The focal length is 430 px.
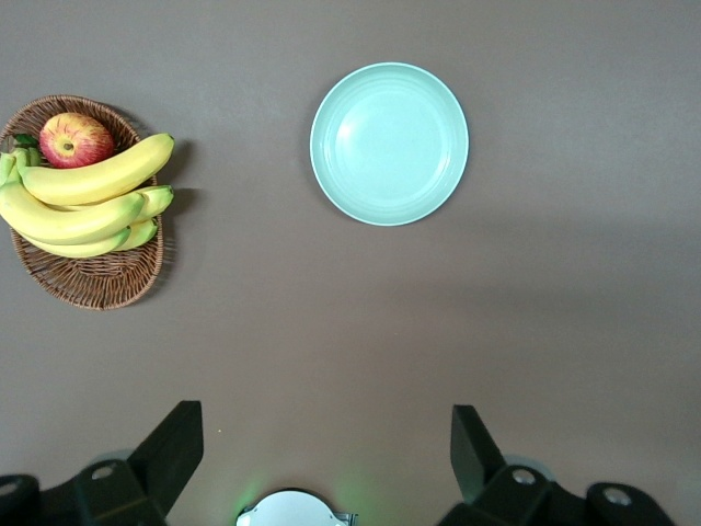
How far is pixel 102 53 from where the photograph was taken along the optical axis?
0.533 meters

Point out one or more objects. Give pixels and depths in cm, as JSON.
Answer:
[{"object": "wicker basket", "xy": [93, 285], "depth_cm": 59.6}, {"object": "mint-green plate", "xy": [388, 143], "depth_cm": 55.2}]

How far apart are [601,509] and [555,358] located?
23.60 inches

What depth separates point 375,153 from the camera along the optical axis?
0.555m

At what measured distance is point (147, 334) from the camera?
24.97 inches

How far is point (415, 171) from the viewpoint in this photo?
1.832 feet

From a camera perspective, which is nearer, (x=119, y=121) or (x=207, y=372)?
(x=119, y=121)

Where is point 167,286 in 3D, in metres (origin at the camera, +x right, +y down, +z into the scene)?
(-0.271, 0.027, 0.613)

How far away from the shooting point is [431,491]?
699mm

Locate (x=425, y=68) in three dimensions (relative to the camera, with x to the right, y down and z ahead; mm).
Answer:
(90, -250, 531)

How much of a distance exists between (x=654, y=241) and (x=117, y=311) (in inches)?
30.50

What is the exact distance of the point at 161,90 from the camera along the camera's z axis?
54.3 cm

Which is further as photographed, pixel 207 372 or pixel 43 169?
pixel 207 372

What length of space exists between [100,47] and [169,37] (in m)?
0.090

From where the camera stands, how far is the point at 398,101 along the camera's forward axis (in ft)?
1.764

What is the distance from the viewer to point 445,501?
70.3cm

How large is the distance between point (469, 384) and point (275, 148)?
44.4cm
